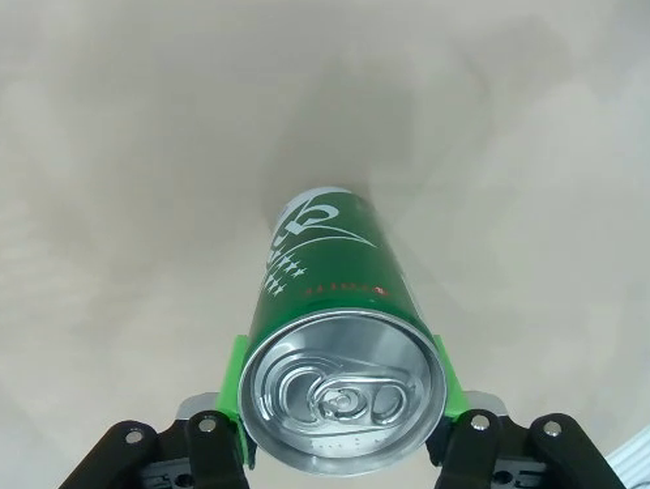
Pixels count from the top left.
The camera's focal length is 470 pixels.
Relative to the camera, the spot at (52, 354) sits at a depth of 0.25m.
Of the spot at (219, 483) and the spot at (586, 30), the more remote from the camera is the spot at (586, 30).
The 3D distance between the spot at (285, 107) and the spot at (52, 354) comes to 0.20m.
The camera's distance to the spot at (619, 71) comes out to 0.22m.
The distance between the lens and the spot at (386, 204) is 0.23m.
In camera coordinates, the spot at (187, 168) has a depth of 0.22m.
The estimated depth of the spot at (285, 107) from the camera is 0.21m.
